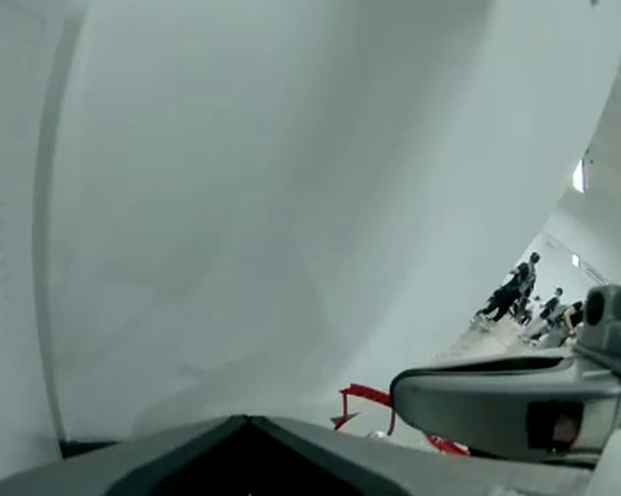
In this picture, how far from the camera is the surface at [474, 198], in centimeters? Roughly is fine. 44 cm
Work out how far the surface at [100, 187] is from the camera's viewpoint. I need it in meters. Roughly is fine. 0.18 m
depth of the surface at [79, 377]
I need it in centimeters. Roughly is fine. 26 cm
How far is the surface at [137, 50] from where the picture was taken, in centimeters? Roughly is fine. 15 cm
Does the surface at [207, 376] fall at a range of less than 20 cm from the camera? no
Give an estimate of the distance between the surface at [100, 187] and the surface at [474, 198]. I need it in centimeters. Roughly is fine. 52 cm
